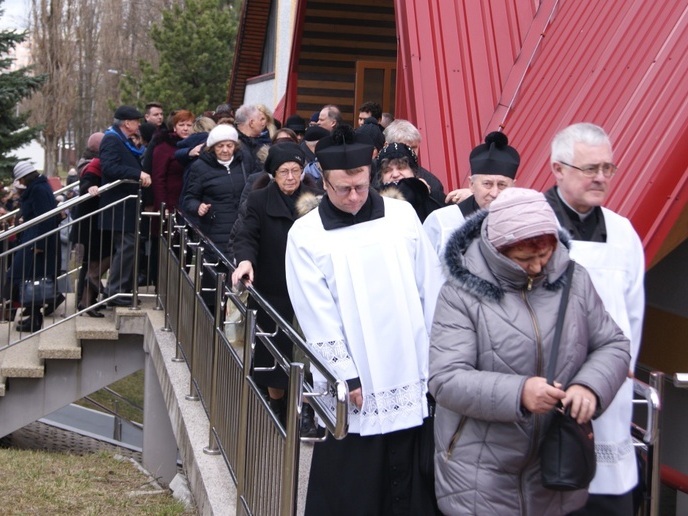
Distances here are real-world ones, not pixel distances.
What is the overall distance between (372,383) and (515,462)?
872mm

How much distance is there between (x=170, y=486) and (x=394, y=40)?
9.52m

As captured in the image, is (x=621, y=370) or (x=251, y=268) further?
(x=251, y=268)

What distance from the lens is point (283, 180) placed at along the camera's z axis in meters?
5.72

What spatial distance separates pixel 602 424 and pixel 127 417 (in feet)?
41.7

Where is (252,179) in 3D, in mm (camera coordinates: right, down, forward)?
(-631, -541, 7026)

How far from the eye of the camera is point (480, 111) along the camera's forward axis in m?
8.49

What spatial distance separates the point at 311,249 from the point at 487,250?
94 cm

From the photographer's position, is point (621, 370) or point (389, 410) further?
point (389, 410)

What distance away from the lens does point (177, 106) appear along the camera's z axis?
30.9 meters

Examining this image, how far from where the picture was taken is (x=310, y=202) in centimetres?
491

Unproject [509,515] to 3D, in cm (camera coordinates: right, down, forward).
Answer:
(49, 76, 301)

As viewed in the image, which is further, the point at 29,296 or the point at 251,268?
the point at 29,296

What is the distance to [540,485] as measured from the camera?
120 inches

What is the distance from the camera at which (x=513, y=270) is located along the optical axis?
3.02 metres

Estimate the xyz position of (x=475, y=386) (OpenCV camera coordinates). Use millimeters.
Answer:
(378, 369, 2922)

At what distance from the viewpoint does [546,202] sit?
3.11 metres

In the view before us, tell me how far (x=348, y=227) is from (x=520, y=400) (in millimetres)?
1234

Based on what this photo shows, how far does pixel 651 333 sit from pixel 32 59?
3574 cm

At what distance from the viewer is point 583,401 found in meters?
2.91

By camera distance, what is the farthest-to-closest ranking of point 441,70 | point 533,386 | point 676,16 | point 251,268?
1. point 441,70
2. point 676,16
3. point 251,268
4. point 533,386

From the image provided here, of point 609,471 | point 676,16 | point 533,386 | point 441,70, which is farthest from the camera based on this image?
point 441,70

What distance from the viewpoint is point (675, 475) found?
577 centimetres
